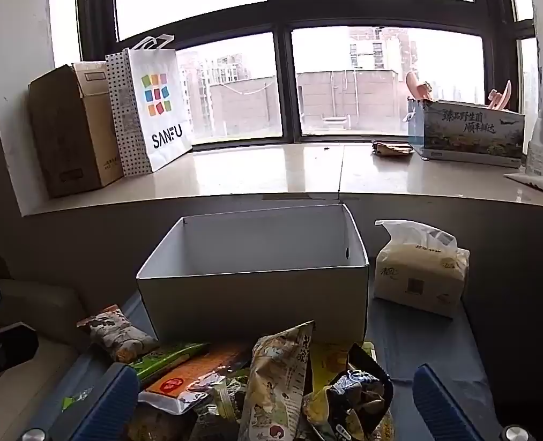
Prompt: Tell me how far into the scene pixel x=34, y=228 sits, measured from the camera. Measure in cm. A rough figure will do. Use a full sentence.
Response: Pixel x=34, y=228 appears at a camera distance of 81cm.

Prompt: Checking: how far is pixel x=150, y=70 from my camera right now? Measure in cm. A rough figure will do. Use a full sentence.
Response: From the viewpoint of this photo, pixel x=150, y=70 is 93cm away.

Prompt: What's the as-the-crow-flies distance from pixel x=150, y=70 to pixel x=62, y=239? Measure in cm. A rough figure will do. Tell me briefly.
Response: Straight-line distance, pixel x=150, y=70 to pixel x=62, y=239: 58cm.

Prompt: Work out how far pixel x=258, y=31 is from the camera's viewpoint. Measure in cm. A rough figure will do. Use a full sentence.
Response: From the viewpoint of this photo, pixel x=258, y=31 is 99cm away.

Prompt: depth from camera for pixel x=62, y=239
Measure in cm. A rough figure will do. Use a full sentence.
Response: The distance from the camera to pixel x=62, y=239 is 80cm.

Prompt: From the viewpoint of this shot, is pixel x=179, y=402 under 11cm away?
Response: no

